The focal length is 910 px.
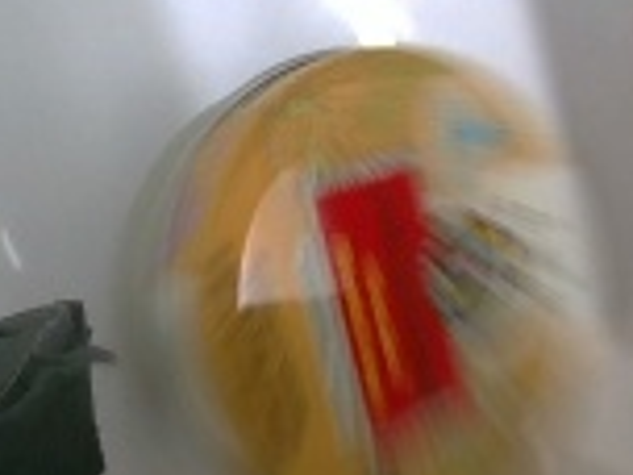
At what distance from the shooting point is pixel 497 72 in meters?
0.168

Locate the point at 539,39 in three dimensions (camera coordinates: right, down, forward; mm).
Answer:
(41, -36, 169)

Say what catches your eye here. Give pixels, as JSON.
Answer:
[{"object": "round container", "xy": [381, 289]}]

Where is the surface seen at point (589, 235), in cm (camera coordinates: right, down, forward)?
(5.3, 0.0, 17.5)

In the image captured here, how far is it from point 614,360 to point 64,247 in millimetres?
108

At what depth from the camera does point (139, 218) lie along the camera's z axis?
16.3 centimetres

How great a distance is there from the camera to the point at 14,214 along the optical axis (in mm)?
160

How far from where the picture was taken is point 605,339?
178 mm

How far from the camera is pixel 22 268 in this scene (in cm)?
16.2

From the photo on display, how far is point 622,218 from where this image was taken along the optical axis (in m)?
0.176

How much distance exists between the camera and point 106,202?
0.162 metres

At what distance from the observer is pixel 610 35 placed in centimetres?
17.1
